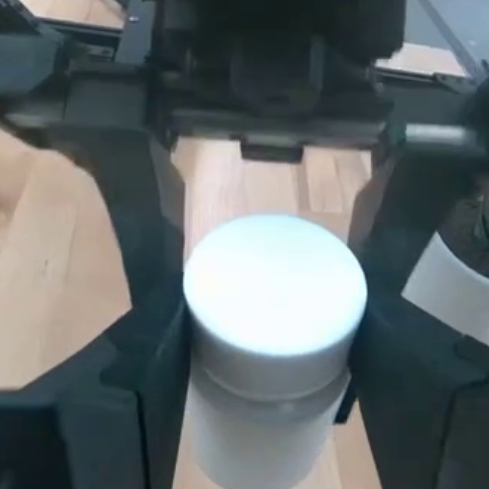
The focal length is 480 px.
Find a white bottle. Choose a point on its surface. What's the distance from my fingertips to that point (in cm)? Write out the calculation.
Where the fingertips would meet: at (262, 311), depth ~ 10.9 cm
White bottle: at (274, 277), depth ~ 9.5 cm
Forward = object depth - fingertip depth = 9.5 - 10.9 = -1.4 cm
Right of the fingertips ~ 0.1 cm
Down from the fingertips ~ -0.9 cm
Distance = sqrt(forward**2 + right**2 + down**2) = sqrt((-1.4)**2 + 0.1**2 + (-0.9)**2) = 1.7 cm
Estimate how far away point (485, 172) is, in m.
0.12
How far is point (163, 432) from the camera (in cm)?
7.8
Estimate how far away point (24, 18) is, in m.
0.47
